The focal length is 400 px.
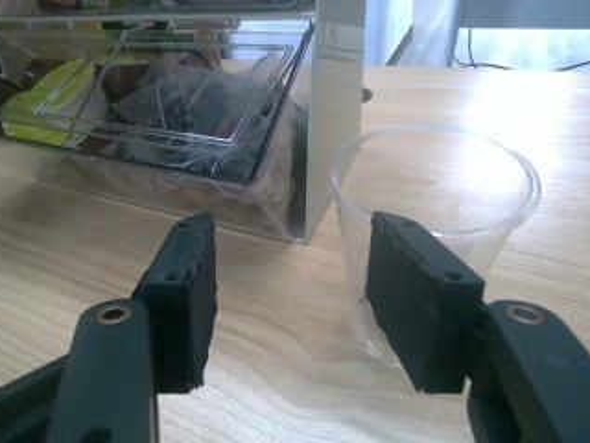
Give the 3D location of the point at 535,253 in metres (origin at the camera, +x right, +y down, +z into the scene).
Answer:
(0.136, 0.018, 0.241)

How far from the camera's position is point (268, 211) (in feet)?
0.71

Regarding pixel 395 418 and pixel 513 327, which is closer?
pixel 513 327

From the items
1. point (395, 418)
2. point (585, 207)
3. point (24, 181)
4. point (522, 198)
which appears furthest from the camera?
point (24, 181)

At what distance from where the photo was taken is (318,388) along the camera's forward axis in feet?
0.61

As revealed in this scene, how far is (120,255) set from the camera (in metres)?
0.26

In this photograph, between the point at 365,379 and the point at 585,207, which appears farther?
the point at 585,207

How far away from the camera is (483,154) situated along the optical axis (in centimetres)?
16.6

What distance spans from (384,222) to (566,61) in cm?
224.2

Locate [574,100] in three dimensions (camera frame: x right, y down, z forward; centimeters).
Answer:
(24.4, -10.6, 37.3)

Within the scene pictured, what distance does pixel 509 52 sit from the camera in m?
2.00

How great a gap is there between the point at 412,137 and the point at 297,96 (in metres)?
0.07

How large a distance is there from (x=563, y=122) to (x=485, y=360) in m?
0.35

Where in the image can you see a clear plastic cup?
(436, 185)

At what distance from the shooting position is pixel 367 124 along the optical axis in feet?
1.21

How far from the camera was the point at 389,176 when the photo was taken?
0.18 meters

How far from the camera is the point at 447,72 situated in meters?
0.44

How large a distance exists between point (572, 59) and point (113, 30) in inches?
85.77
